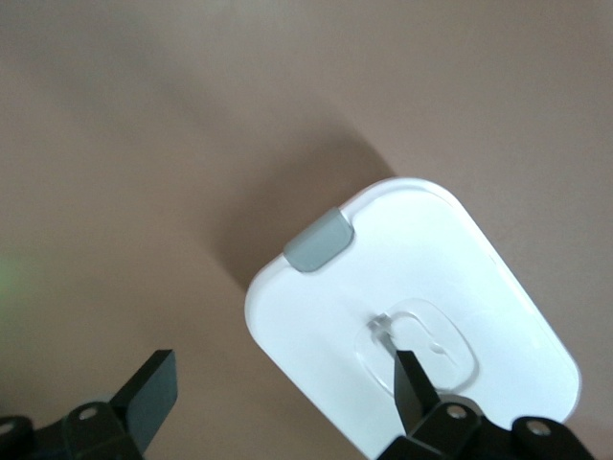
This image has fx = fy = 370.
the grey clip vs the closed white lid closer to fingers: The grey clip
